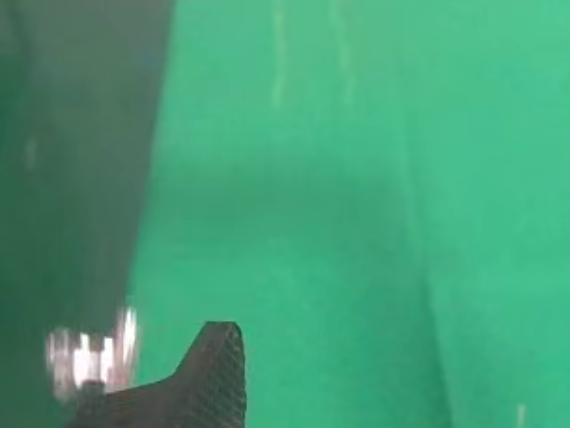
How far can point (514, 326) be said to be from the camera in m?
0.730

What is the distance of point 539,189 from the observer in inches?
34.02

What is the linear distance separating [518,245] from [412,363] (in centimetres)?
18.7

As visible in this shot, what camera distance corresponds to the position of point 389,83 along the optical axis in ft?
3.402

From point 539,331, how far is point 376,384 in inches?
6.32

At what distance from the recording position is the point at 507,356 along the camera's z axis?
0.705 m

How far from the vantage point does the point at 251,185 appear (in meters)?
0.917

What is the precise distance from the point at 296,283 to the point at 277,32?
0.457 m

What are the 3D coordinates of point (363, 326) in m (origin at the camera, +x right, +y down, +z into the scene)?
(0.073, 0.104, 0.752)

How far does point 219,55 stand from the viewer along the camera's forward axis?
1116 mm

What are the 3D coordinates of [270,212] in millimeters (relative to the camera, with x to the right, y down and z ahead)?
(-12, 0, 884)

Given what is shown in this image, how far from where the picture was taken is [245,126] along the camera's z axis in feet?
3.275

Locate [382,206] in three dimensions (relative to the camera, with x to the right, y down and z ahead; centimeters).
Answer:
(10.5, -0.8, 87.3)

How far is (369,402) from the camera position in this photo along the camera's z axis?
2.234ft

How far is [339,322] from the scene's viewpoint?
75.8cm

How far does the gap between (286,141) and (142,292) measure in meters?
0.262

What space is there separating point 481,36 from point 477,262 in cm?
42.2
